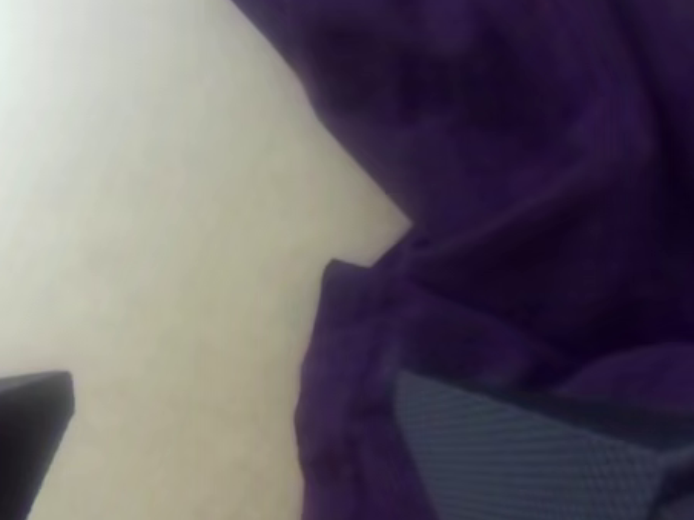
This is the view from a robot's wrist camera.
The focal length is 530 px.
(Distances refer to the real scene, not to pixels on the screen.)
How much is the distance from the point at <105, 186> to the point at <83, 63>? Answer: 5.2 centimeters
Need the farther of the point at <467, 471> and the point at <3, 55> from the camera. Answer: The point at <3, 55>
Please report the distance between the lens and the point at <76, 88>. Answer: 16.4 centimeters
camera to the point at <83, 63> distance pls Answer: 16.6 centimeters
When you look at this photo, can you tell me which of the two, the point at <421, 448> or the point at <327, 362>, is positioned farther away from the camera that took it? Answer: The point at <327, 362>
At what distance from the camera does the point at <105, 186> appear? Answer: 15.9 centimeters
